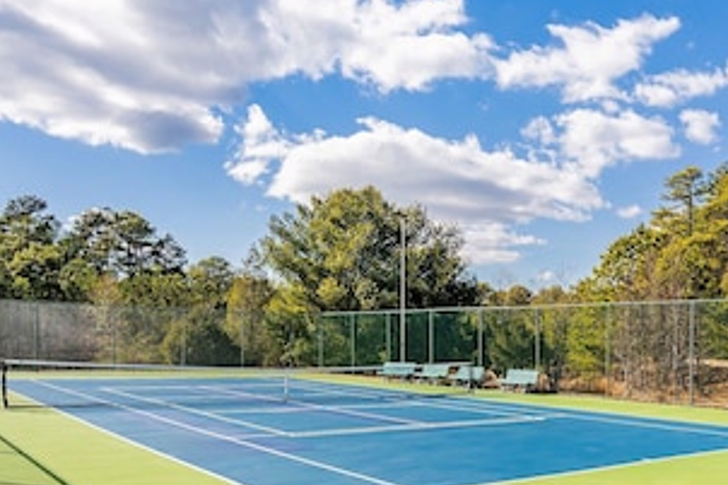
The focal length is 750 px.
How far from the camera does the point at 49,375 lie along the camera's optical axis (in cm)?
2706

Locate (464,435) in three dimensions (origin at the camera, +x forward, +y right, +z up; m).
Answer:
(11.05, 1.52, -2.92)

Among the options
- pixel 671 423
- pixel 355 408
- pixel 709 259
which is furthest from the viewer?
pixel 709 259

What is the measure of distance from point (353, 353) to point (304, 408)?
1271cm

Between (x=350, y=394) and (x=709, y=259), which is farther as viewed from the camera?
(x=709, y=259)

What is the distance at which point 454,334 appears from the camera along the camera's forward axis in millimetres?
23852

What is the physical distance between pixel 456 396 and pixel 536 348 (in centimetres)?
345

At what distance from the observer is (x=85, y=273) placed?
44.2 m

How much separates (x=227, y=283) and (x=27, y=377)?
63.5ft

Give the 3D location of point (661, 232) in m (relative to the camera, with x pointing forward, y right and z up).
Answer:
(36.01, 15.07, 0.54)

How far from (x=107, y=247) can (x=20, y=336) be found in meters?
31.0

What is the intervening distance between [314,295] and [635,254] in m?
15.8

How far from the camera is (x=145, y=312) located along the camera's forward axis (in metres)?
30.5

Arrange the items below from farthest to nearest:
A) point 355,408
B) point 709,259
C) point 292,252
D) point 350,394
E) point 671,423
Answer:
1. point 292,252
2. point 709,259
3. point 350,394
4. point 355,408
5. point 671,423

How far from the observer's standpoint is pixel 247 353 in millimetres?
31006

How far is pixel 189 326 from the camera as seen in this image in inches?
1204

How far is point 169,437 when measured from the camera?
11293mm

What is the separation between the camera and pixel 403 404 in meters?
16.3

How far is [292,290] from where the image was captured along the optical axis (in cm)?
3636

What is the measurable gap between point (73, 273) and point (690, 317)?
35902mm

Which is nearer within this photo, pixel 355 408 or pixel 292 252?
pixel 355 408

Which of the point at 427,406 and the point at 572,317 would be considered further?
the point at 572,317

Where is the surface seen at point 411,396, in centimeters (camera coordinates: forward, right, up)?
(1804, 119, -376)
